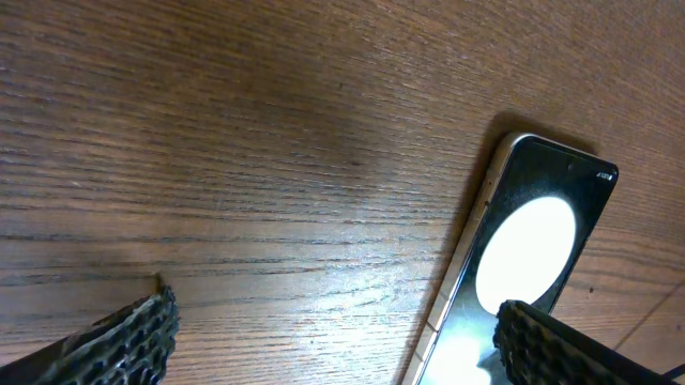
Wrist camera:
(1) Would you say the phone is left or right of the gripper?
Solution: right
(2) Still short of the phone after the jaws advance 0.03 meters straight ahead?
Solution: yep
